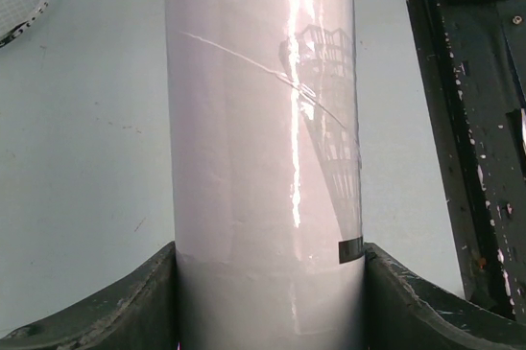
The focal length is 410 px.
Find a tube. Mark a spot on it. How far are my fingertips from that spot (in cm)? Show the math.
Where the fingertips would meet: pixel (275, 252), depth ≈ 14.9 cm
Tube: pixel (270, 258), depth ≈ 10.6 cm
Forward = object depth - fingertip depth = 10.6 - 14.9 = -4.3 cm
Right of the fingertips ≈ -0.1 cm
Down from the fingertips ≈ -0.3 cm
Straight-line distance = sqrt(forward^2 + right^2 + down^2) = sqrt((-4.3)^2 + (-0.1)^2 + (-0.3)^2) = 4.3 cm
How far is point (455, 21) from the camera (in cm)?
43.7
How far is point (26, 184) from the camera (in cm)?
38.5
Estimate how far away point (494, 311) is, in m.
0.342
